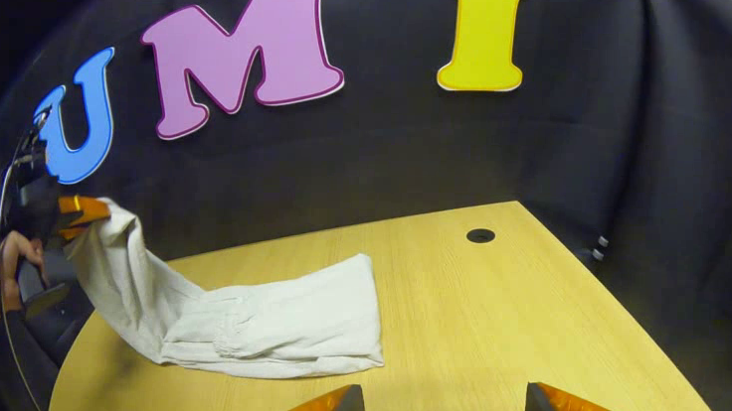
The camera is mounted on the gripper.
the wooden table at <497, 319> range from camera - 37.1 centimetres
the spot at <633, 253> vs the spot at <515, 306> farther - the spot at <633, 253>
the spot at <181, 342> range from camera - 43.8 centimetres
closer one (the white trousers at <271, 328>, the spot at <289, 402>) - the spot at <289, 402>
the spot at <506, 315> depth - 37.3 centimetres
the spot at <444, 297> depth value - 43.9 centimetres
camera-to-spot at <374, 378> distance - 32.3 centimetres
